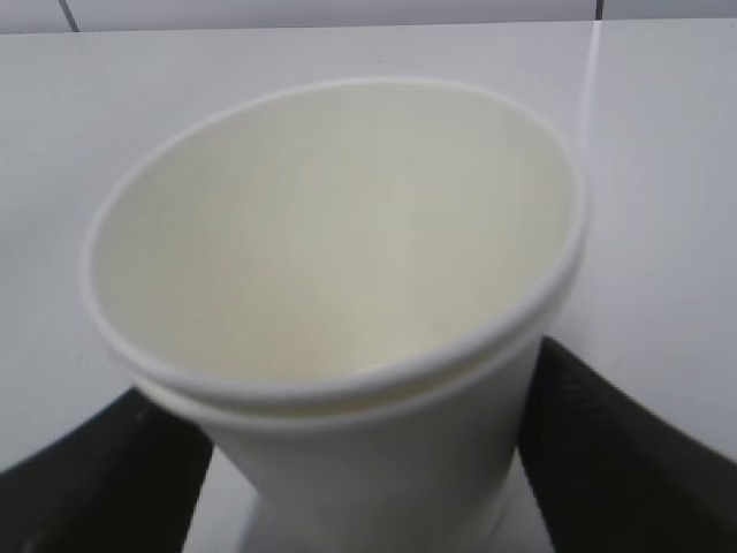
**The spot at <39, 262> or the spot at <526, 39>, farther from camera?**
The spot at <526, 39>.

**Assess if the spot at <230, 485> is at a larger distance from the camera than the spot at <636, 462>.**
Yes.

**Which is the far one, the spot at <688, 311> or the spot at <655, 209>?**
The spot at <655, 209>.

**Could you estimate how far the spot at <38, 150> is from the camera? Spell it out.**
Thirty-one centimetres.

